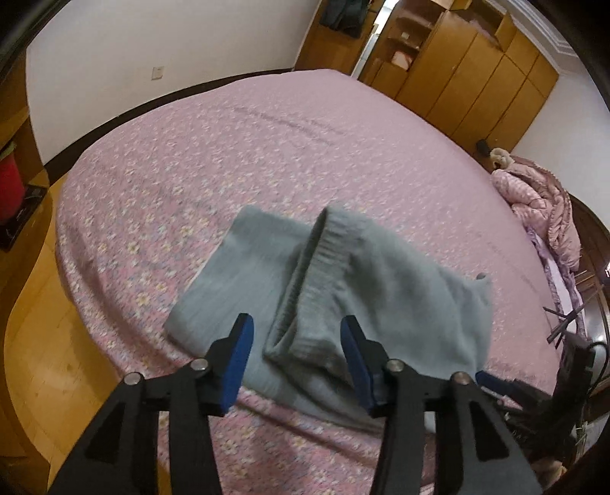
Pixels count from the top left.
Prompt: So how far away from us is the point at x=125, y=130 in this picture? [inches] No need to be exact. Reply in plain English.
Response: The distance from the camera to the point at x=125, y=130 is 8 inches.

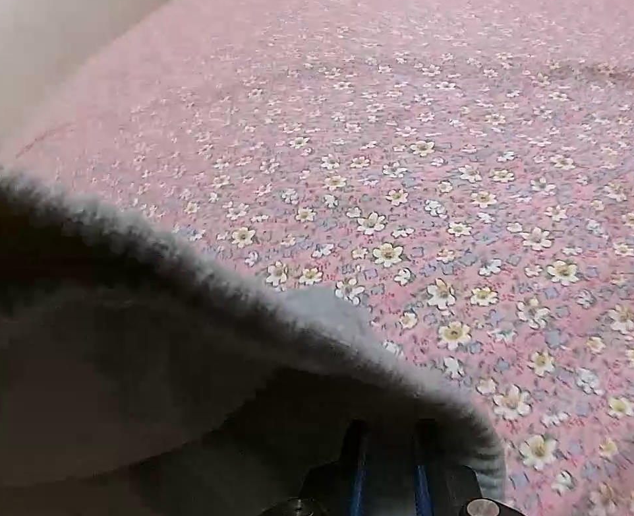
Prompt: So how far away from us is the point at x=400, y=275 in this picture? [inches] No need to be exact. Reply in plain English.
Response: The distance from the camera to the point at x=400, y=275 is 6 inches.

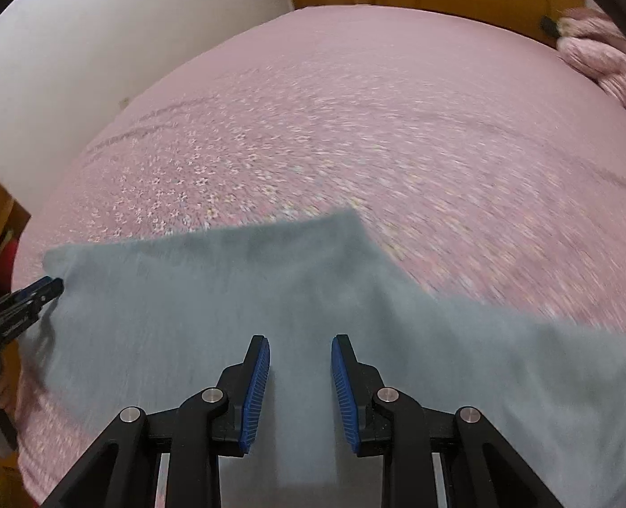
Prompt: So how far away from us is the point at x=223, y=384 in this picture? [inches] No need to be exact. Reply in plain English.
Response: The distance from the camera to the point at x=223, y=384 is 3 inches.

